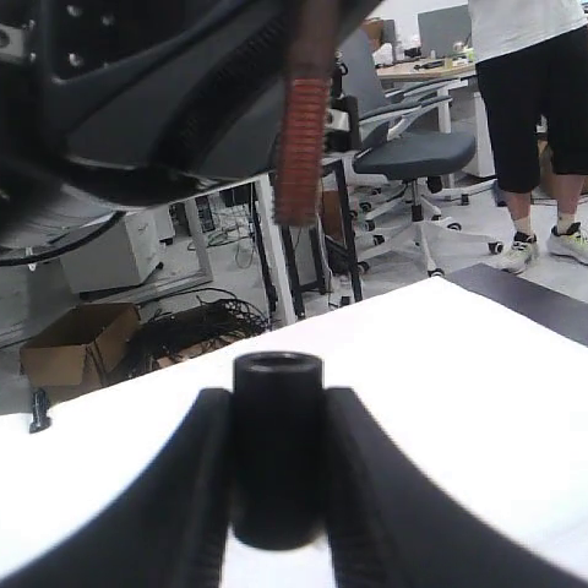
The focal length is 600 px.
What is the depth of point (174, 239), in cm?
353.2
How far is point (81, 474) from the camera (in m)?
0.547
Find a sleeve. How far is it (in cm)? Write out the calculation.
Pixel: (278, 455)
Opposite edges: (278, 352), (278, 550)
Size in the image = 550 - 352 = 198 px
Actual size: about 3.4 cm
Distance = focal length * actual size / size in the image = 600 * 3.4 / 198 = 10.3 cm
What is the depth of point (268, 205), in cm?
184.8
